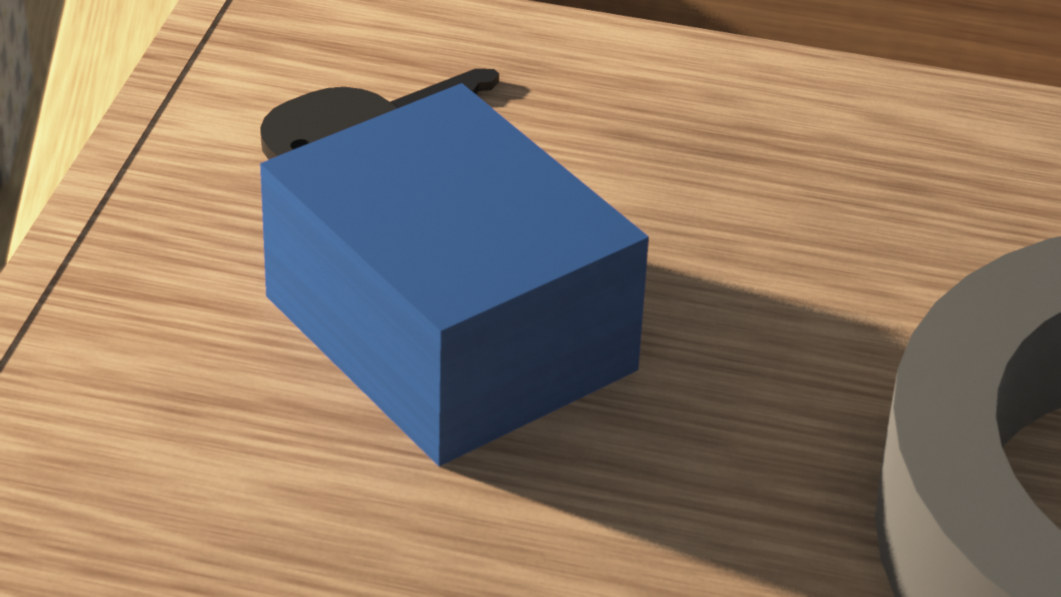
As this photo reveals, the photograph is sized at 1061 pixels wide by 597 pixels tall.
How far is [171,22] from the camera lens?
1.678ft

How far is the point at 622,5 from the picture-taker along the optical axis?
634 mm

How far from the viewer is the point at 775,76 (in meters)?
0.505

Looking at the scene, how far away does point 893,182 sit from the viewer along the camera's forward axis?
47.9 centimetres

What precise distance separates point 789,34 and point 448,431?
24.6 cm

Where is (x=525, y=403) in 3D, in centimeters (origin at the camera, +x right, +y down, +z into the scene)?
(-0.1, 1.7, 42.0)

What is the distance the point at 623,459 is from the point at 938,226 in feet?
0.291

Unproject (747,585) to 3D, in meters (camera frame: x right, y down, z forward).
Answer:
(0.034, 0.045, 0.396)

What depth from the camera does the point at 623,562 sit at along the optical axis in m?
0.399

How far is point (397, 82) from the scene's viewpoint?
49.9 cm

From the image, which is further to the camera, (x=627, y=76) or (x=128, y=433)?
(x=627, y=76)

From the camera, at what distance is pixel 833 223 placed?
46.8 centimetres

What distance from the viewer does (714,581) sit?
397 millimetres

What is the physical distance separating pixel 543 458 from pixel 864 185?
0.324 ft

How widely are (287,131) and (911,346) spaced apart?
0.449 feet

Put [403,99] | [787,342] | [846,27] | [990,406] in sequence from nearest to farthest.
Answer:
[990,406] < [787,342] < [403,99] < [846,27]

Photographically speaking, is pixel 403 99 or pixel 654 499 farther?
pixel 403 99
